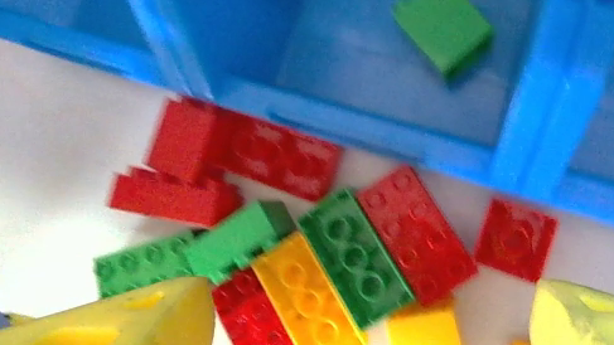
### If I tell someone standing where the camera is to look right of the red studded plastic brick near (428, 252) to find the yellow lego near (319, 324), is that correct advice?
no

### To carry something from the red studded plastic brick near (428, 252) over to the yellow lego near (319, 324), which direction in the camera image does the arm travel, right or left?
left

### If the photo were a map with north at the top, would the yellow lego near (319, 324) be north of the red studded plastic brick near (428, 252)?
no

